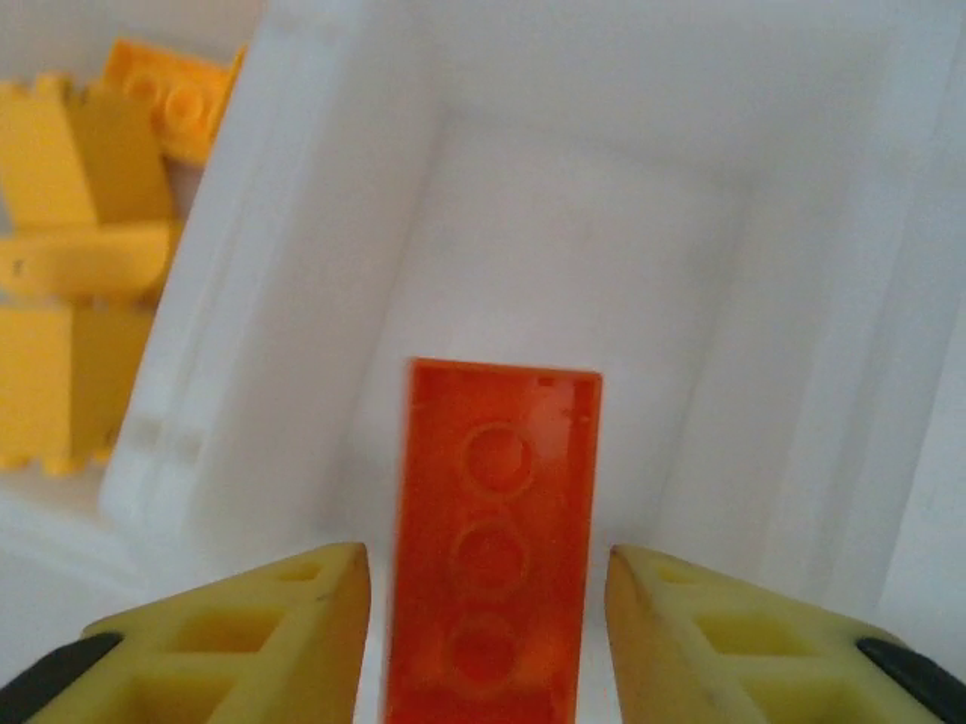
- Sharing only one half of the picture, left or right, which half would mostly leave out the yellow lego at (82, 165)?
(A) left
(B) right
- (B)
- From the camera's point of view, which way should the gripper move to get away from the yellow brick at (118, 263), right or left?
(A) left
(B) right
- (B)
